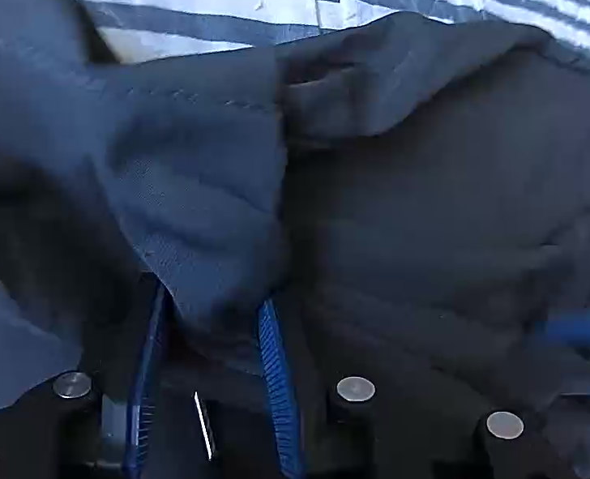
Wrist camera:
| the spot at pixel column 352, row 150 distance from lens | 154 mm |
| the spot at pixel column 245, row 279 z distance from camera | 112 mm |
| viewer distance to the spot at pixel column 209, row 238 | 112 mm |
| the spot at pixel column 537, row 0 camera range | 305 mm |
